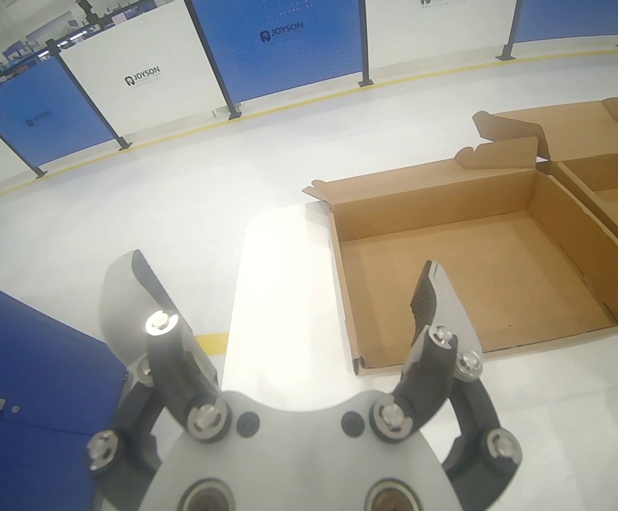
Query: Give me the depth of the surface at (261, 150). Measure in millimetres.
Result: Around 2169 millimetres.
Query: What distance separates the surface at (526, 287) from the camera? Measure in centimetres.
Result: Roughly 30.6 centimetres.
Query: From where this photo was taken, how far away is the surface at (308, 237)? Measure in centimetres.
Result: Estimated at 43.8 centimetres.
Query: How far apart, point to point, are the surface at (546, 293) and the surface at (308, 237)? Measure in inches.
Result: Close to 13.3 inches.
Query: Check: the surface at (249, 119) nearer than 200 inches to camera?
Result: yes
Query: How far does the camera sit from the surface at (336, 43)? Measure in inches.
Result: 91.1 inches, roughly.
